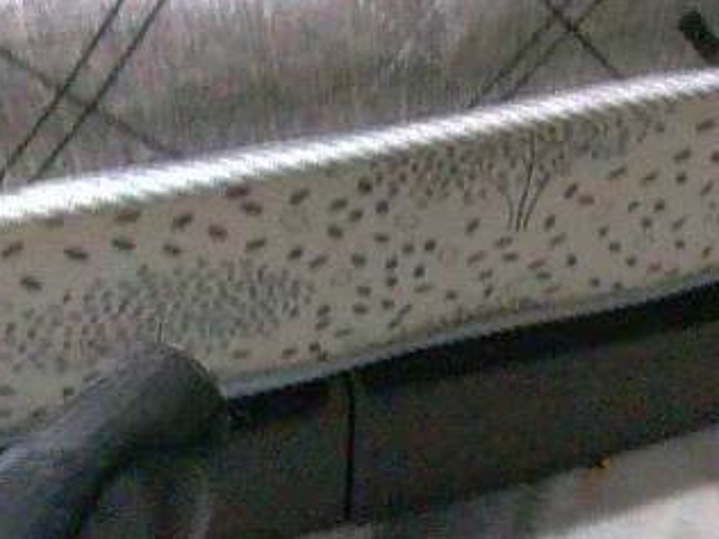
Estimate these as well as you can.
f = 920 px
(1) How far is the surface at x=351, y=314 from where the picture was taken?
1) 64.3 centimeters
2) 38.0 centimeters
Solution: 2
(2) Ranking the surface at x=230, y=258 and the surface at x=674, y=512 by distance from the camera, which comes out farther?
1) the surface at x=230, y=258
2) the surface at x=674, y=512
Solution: 2
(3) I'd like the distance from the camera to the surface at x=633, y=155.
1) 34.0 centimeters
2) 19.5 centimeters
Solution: 1
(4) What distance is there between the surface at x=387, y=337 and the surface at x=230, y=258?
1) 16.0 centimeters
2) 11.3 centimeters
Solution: 2
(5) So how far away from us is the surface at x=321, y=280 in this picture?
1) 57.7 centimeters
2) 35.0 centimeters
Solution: 2
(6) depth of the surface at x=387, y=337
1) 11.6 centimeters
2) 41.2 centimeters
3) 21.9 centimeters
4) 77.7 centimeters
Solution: 2
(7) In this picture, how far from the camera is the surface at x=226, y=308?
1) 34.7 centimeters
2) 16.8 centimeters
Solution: 1
